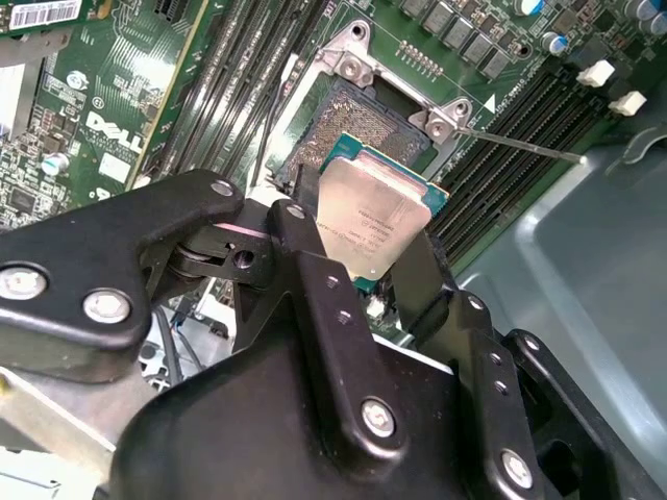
How far is the point at (568,220) located from the point at (235,248) in centimetres?
about 16.2 cm
So how far is the point at (488,234) from the point at (71,216) in centimetres?
about 19.5 cm
hey which is further back, the point at (604,429) or the point at (71,216)
the point at (604,429)
Camera distance of the point at (455,429) in centimetres?
about 7.7 cm
i need the depth for the point at (488,234)
In centimetres, please.
about 21.9 cm
The point at (604,429) and the point at (455,429): distance in centimetres?
about 4.3 cm
Which of the two, the point at (340,341) or the point at (568,220), is further from the camera?
the point at (568,220)
What depth would a depth sensor at the camera report for the point at (235,248) in centimetres?
about 10.2 cm
